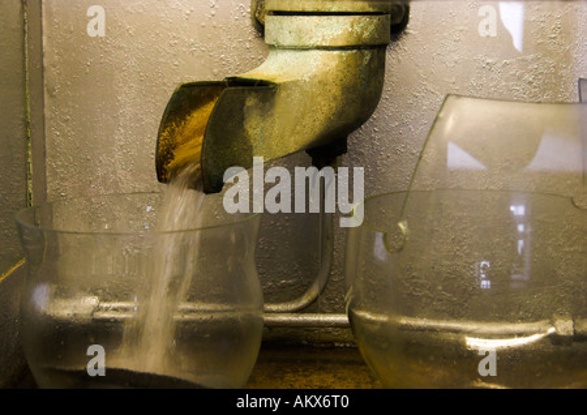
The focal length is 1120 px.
Based on the photo, the length of the stream of liquid is estimated at 170 millimetres.
Relative to the camera, the curved metal pipe sits at a depth of 914 millimetres.
Width-wise, the glass vessel near [140, 295] comes in at 185 millimetres.
From one end to the other, the rim of glass jar near [121, 234] is roughly 187 millimetres.
The real-world width of the stream of liquid is close to 34 millimetres.
